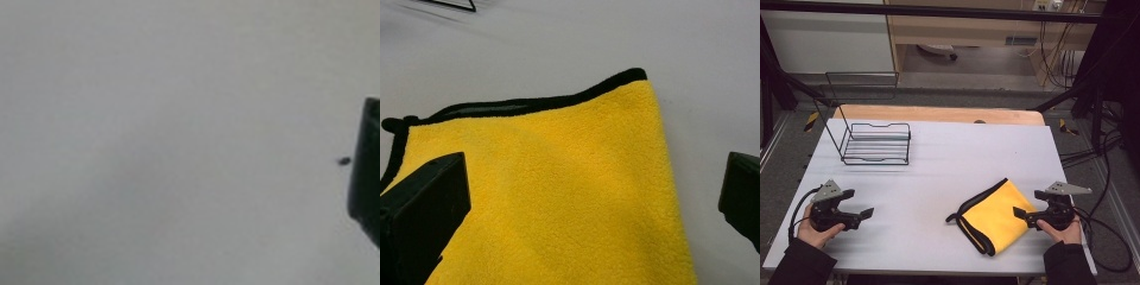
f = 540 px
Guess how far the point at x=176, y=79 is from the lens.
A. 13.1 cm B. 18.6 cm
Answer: B.
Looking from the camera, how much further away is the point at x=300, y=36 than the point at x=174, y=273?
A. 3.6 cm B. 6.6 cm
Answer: B.
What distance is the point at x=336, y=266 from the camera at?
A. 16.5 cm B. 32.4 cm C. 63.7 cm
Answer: A.
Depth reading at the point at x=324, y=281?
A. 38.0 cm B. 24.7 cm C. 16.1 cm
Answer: C.
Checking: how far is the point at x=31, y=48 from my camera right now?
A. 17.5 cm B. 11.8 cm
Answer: A.
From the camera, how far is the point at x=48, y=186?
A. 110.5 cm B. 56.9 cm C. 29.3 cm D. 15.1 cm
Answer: D.
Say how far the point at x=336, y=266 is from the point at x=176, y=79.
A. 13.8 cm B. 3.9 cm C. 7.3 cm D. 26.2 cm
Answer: C.
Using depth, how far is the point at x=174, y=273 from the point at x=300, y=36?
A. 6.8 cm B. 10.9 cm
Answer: B.
